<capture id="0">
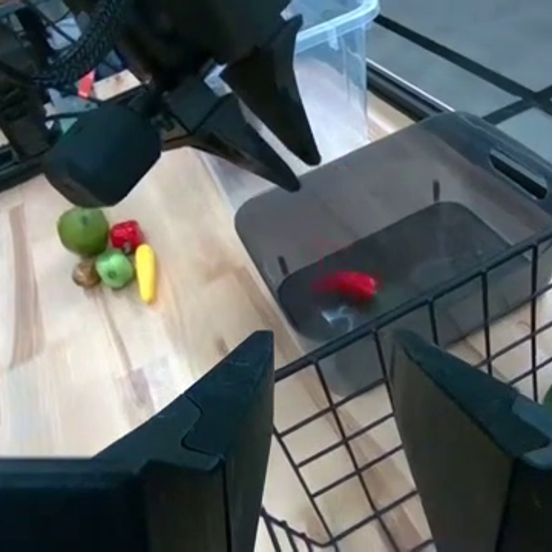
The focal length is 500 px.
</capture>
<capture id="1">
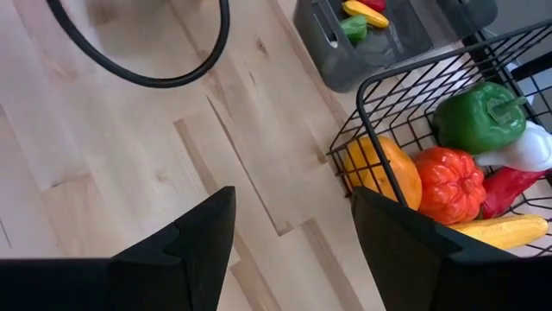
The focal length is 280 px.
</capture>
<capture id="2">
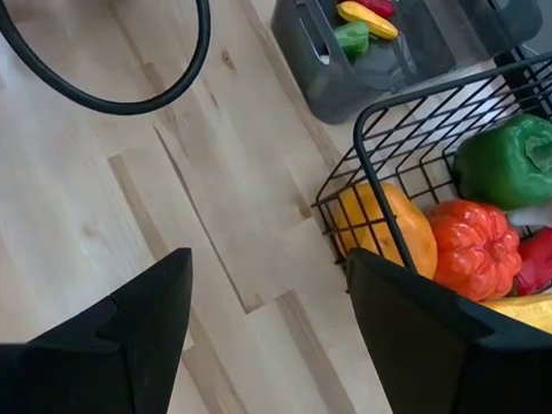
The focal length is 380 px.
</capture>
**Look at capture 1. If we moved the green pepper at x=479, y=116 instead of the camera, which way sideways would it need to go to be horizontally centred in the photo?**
left

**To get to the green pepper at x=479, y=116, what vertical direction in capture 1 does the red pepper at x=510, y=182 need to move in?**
up

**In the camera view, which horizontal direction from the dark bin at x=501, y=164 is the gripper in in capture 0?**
left

